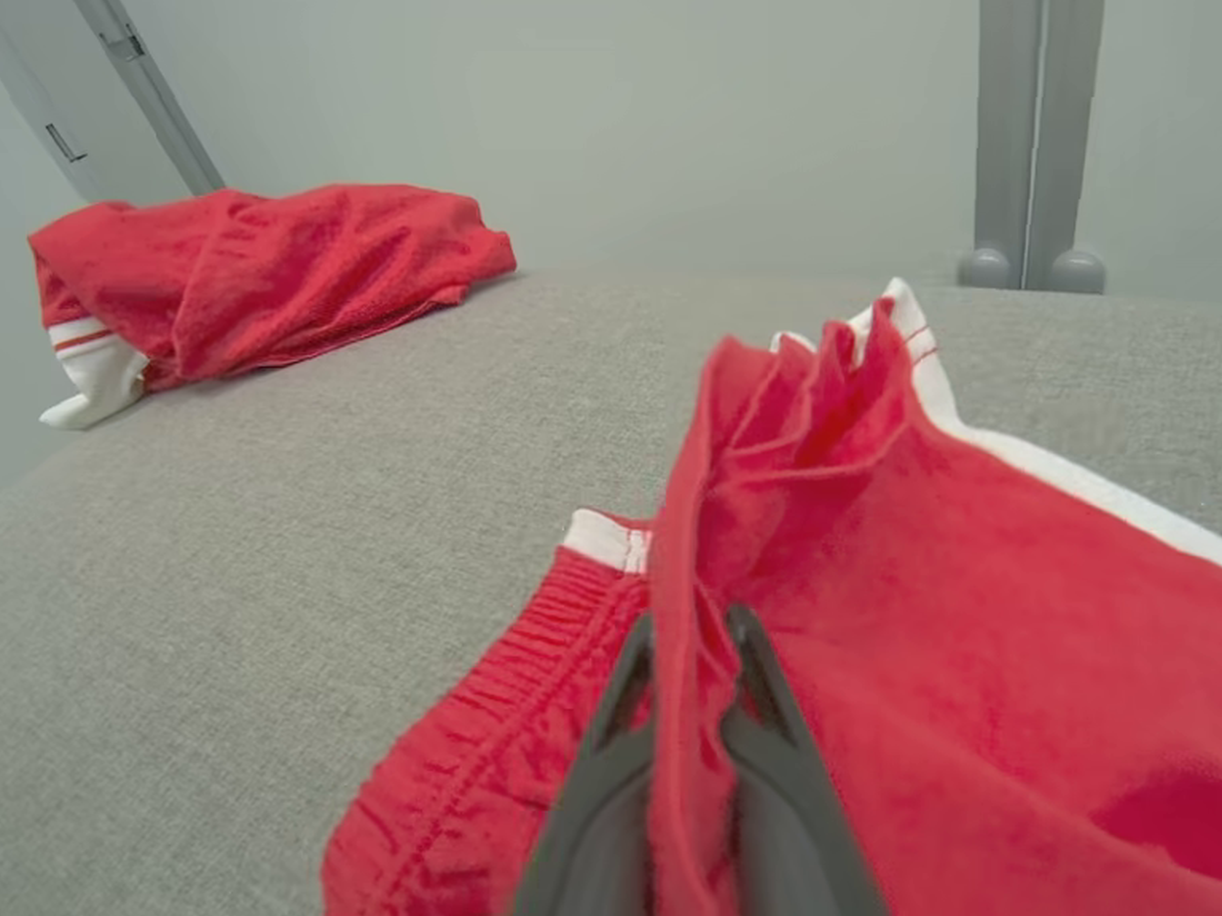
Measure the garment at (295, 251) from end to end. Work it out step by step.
Real span ≈ 23.9 cm
Opposite edges: (47, 328), (467, 199)
Span in the image = √((467 − 47)² + (328 − 199)²) = 439 px
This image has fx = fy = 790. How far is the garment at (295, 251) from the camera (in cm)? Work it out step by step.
Distance = focal length × real span / span in the image = 790 × 23.9 / 439 = 43.0 cm
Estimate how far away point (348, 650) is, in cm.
24.9
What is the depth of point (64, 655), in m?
0.290
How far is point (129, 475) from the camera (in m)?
0.384
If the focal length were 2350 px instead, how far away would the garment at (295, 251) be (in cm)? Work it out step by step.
Distance = focal length × real span / span in the image = 2350 × 23.9 / 439 = 127.9 cm
